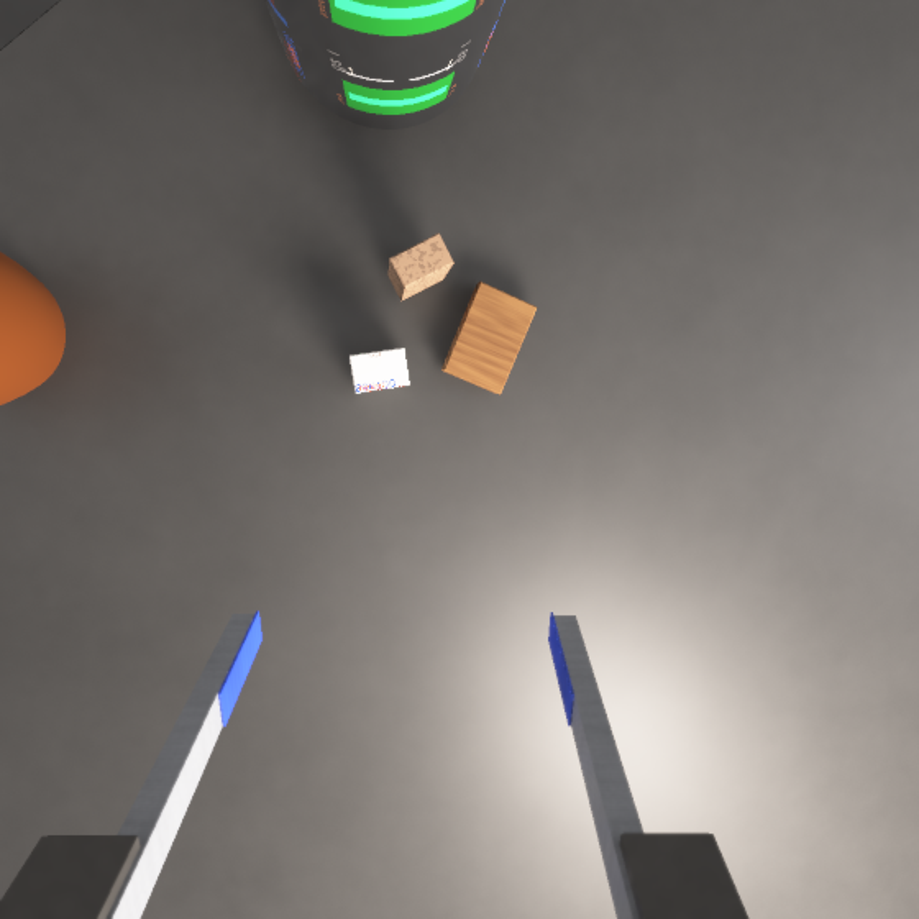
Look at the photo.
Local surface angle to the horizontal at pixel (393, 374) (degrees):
0
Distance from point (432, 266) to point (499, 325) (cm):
6.7
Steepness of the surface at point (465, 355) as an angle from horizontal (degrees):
0
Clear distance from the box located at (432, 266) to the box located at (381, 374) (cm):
3.0
